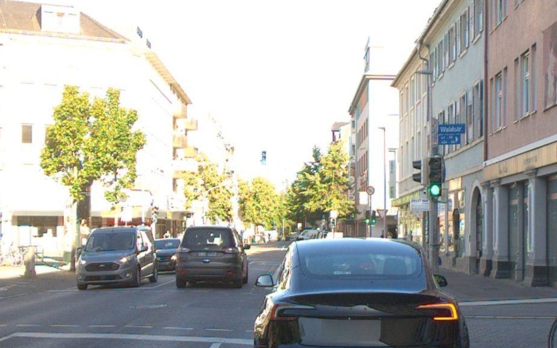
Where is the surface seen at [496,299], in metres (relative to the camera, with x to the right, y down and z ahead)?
(5.07, 2.78, 22.16)

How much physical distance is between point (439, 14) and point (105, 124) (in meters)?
15.7

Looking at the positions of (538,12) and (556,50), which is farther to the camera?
(538,12)

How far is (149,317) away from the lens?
56.5 ft

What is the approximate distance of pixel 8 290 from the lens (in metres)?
28.9

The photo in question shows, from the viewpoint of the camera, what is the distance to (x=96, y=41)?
267 feet

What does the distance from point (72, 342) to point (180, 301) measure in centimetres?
796

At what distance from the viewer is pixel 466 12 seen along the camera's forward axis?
39.6 meters

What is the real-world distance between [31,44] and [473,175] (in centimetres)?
5088

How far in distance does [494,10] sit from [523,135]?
263 inches

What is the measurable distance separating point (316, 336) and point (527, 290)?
18623 mm

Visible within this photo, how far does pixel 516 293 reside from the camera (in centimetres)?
2396

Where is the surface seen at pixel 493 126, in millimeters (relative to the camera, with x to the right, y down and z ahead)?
(7657, -1619, 34068)

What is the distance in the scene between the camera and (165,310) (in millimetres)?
18984

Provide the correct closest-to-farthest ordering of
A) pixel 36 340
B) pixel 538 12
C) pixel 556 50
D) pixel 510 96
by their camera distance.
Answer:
pixel 36 340 → pixel 556 50 → pixel 538 12 → pixel 510 96

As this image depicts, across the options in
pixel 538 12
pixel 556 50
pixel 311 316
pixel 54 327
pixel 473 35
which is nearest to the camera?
pixel 311 316

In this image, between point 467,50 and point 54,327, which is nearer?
point 54,327

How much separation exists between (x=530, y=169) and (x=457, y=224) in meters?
16.4

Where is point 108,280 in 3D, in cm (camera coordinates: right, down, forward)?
(-495, 297, 2846)

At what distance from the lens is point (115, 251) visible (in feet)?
96.2

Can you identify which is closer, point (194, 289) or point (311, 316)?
point (311, 316)

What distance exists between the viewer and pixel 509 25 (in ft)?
103

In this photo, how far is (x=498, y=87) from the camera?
3342 cm
